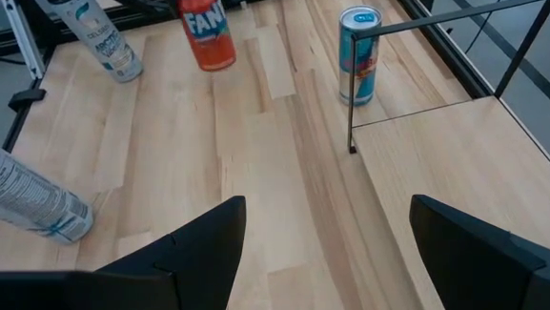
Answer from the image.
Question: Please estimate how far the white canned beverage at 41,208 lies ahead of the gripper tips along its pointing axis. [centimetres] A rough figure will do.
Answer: approximately 20 cm

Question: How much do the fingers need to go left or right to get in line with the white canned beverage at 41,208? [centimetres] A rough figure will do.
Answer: left by 30 cm

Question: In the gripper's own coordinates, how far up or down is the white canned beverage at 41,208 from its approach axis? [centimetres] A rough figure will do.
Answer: down by 12 cm

